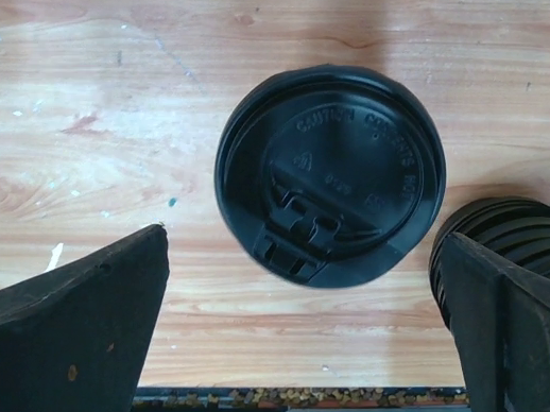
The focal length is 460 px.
How wide does the lid @ (330, 177) measure? Round it. Write numbers in words. Answer: Eight centimetres
Quick one: depth of the lid @ (330, 177)? Round it. Write numbers in words. Answer: Seventeen centimetres
